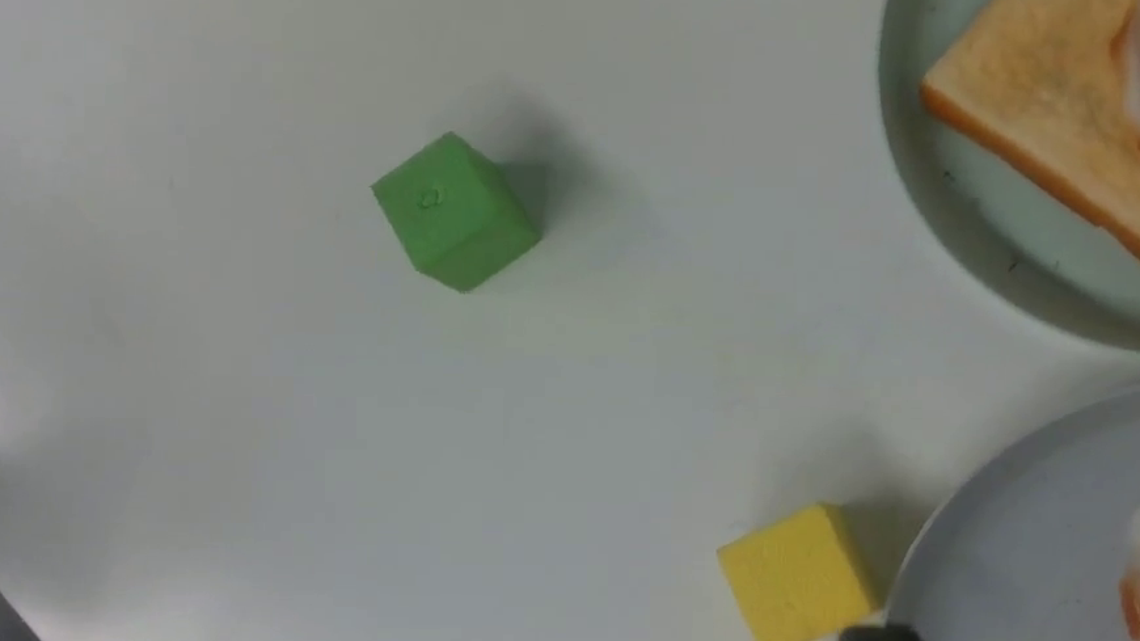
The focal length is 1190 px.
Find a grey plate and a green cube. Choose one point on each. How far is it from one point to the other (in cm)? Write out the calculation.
Grey plate: pixel (1004, 593), depth ~ 34.8 cm
Green cube: pixel (451, 206), depth ~ 38.2 cm
Difference across the image ~ 20.6 cm
Depth difference = 38.2 - 34.8 = 3.4 cm
Distance = sqrt(difference across the image**2 + depth difference**2) = sqrt(20.6**2 + 3.4**2) = 20.9 cm
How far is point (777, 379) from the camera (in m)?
0.379
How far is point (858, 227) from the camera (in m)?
0.377
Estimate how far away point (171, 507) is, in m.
0.443
